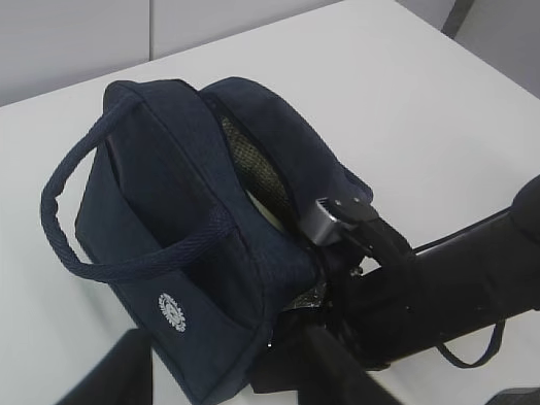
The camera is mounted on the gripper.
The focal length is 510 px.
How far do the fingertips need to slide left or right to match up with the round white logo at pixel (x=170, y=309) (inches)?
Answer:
Left: 1.5 inches.
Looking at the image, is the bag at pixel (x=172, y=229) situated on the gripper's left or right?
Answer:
Left.
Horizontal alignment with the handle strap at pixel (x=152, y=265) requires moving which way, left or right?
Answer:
Left.
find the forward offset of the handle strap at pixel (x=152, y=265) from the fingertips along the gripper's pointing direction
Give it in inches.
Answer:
About 6.5 inches.
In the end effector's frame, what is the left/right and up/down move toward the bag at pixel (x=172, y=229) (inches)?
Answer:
Left: 1.3 inches, down: 1.5 inches.
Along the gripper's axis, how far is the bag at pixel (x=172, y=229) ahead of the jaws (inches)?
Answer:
About 7.9 inches.
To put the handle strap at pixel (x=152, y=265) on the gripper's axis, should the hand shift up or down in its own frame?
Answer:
Down.
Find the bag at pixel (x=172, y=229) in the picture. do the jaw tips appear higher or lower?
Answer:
Lower.
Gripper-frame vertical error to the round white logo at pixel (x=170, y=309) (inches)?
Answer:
Down: 4.1 inches.
